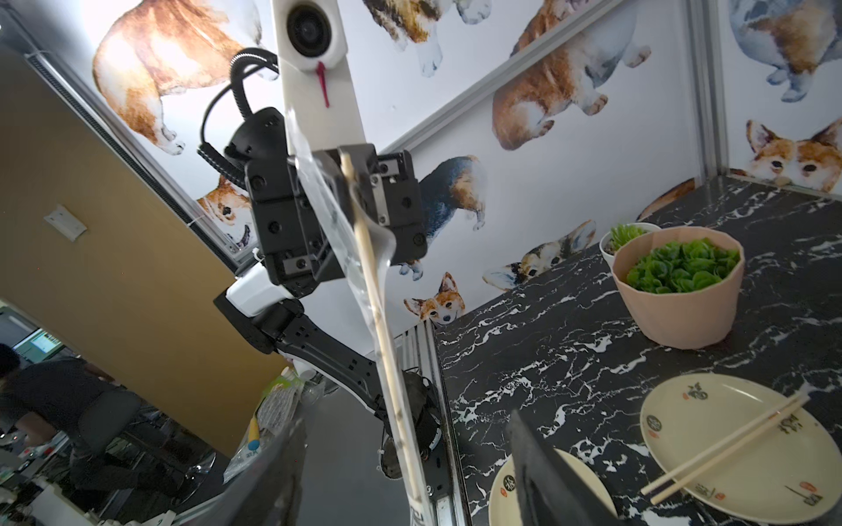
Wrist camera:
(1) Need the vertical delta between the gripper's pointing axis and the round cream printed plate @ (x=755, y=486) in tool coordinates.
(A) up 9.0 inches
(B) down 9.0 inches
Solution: B
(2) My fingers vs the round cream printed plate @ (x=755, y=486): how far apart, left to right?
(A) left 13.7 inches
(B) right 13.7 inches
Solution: B
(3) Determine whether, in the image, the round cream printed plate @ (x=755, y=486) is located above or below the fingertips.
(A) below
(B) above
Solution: A
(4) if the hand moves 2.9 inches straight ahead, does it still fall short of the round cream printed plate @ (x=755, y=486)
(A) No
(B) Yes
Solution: B
